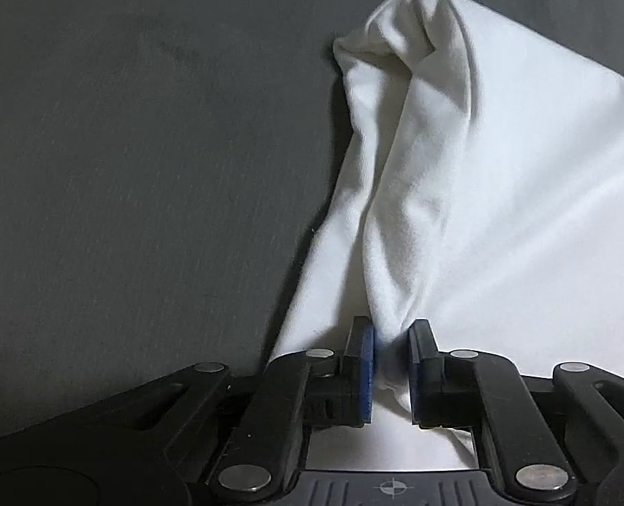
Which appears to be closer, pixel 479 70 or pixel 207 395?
pixel 207 395

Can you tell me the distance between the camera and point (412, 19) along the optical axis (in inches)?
6.38

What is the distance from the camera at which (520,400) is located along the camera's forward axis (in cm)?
7.9

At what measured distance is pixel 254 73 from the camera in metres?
0.203

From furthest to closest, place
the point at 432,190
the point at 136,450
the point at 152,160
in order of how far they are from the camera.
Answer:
the point at 152,160, the point at 432,190, the point at 136,450

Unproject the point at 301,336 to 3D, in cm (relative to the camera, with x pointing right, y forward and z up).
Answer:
(-0.3, 14.9, -2.5)

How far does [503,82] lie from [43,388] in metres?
0.177

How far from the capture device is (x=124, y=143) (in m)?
0.180

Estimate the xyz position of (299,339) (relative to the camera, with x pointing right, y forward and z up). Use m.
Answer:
(-0.004, 0.149, -0.025)

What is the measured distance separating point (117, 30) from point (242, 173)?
0.328 feet

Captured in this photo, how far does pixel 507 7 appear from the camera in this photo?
0.837 feet

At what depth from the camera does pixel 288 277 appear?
166 millimetres

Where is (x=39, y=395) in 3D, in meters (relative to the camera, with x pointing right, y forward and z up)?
(-0.086, 0.137, -0.045)

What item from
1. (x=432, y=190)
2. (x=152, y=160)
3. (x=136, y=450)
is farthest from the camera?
(x=152, y=160)

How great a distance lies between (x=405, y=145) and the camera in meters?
0.153

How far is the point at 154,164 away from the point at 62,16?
106 millimetres

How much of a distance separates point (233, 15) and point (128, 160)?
0.092 m

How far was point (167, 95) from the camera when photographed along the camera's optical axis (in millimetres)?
192

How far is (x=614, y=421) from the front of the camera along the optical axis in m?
0.068

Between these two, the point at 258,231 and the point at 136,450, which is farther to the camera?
the point at 258,231

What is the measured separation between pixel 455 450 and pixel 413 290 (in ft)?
0.160

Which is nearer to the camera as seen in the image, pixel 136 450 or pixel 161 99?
pixel 136 450

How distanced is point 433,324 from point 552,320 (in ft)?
0.134
